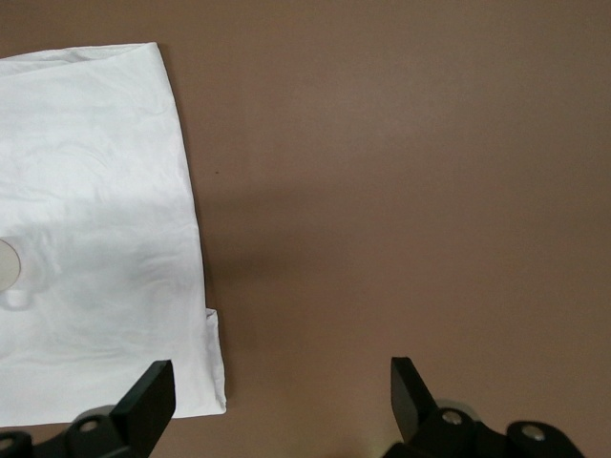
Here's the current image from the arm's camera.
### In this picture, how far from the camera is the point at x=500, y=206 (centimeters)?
Roughly 56.1 cm.

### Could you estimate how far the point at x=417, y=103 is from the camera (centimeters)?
Somewhere near 53.2 cm.

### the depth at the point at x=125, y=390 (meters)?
Its depth is about 0.621 m.

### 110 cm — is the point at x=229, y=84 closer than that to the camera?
Yes

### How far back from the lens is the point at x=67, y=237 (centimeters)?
I'd estimate 58.3 cm.

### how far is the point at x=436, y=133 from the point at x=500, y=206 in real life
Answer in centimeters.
roughly 15.1 cm

